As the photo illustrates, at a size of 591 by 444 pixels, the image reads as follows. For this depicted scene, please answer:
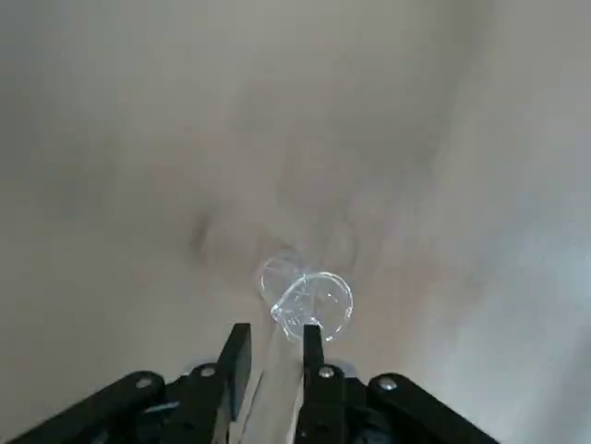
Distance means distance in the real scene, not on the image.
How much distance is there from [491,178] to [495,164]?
0.040ft

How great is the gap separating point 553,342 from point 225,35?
0.45 metres

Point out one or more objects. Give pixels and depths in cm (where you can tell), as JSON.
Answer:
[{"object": "beaker", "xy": [316, 304]}, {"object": "tube", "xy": [274, 388], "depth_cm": 29.0}]

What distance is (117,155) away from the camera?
21.0cm

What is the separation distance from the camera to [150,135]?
0.21 m

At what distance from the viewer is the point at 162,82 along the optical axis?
8.26 inches

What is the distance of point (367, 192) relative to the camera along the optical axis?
0.896ft

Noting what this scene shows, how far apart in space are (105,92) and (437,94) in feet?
0.76

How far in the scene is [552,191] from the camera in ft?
1.13

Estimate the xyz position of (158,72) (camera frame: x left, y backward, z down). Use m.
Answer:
(0.081, -0.208, -0.090)

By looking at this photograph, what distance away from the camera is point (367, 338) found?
303 mm

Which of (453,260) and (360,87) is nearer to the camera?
(360,87)

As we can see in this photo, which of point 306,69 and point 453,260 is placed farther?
point 453,260

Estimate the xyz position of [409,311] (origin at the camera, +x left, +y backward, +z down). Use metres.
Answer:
(-0.098, -0.313, 0.074)

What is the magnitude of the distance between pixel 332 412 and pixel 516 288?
1.132ft

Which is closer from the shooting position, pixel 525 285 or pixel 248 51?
pixel 248 51

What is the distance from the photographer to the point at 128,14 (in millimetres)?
197

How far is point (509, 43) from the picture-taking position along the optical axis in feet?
0.95
